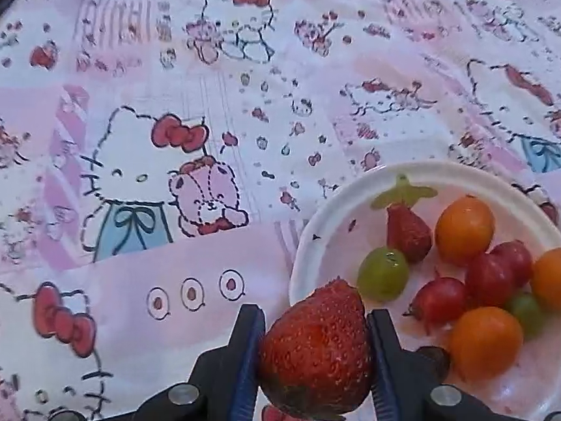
Operator: Give me the width of the big strawberry at [315, 358], please. In mm, please. Roughly is fine.
Robot: 29 mm.
Operator: How far is the bedsheet at [179, 73] to the white plate at [558, 378], in mm? Roughly is fine.
Robot: 364 mm.
Operator: Which of the big strawberry at [315, 358] and the white plate at [558, 378] is the camera farther from?
Robot: The white plate.
